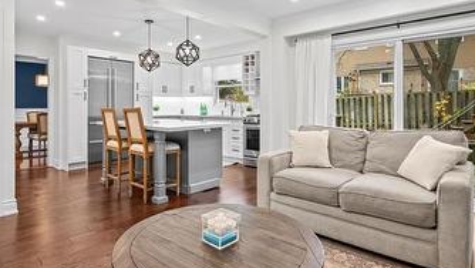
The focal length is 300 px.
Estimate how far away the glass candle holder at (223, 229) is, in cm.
150.4
